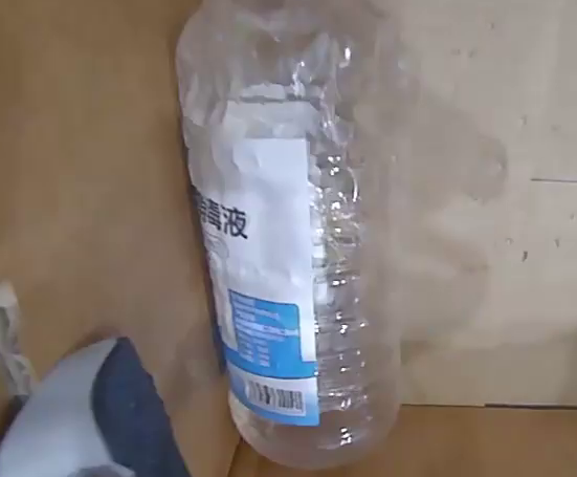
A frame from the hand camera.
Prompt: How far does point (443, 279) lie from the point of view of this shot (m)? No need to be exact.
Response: Maybe 0.27m.

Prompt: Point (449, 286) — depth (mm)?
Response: 267mm, roughly.

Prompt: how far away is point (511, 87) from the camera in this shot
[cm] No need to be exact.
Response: Looks like 23cm.

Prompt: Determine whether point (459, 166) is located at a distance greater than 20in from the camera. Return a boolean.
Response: False

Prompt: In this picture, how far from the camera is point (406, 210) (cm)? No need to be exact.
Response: That's 25cm.

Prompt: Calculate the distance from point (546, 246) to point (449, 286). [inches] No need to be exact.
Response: The distance is about 2in.

